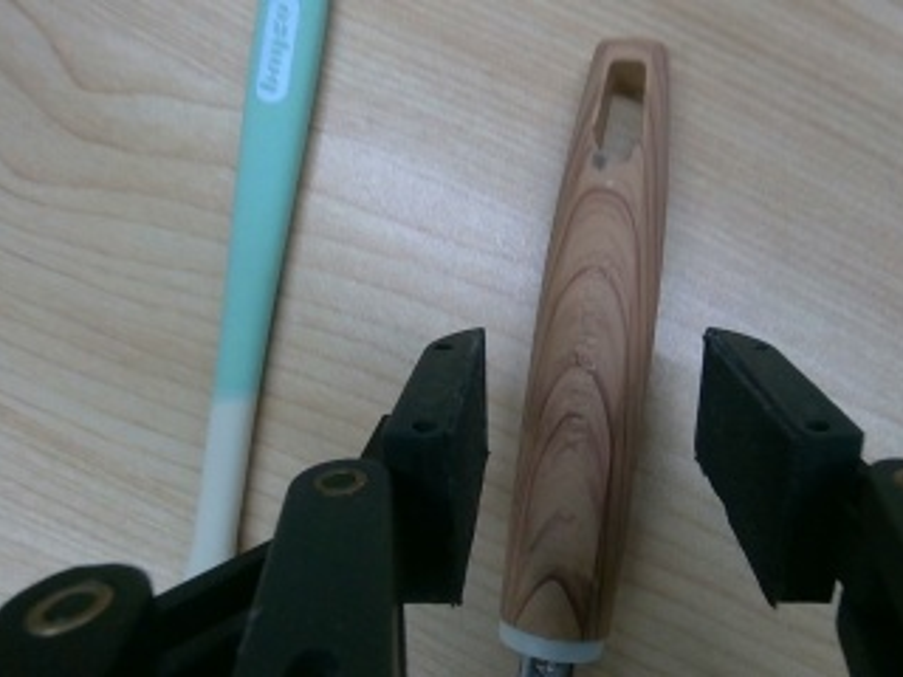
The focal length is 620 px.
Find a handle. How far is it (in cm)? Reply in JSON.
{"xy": [596, 311], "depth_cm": 11.6}
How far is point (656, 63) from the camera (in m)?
0.127
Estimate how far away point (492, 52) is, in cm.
13.8
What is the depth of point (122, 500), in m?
0.134
